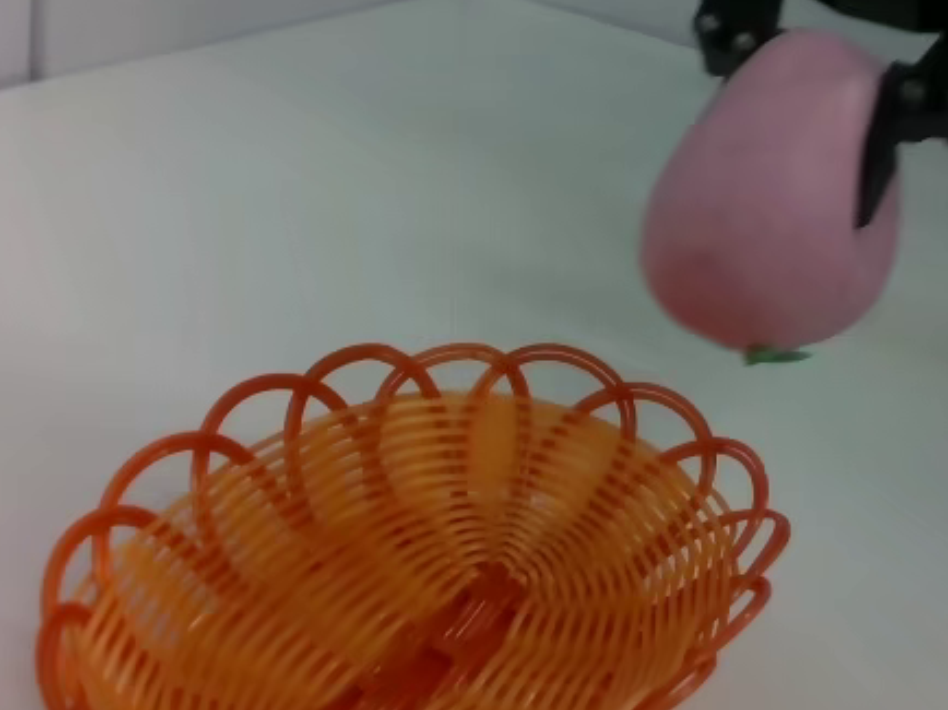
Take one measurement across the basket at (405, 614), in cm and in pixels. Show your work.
True size ~ 13.7 cm
Edge pixels: (42, 583), (769, 583)
Size in pixels = 769 - 42 = 727 px
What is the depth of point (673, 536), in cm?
31.5
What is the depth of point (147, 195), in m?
0.48
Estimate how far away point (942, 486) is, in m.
0.40
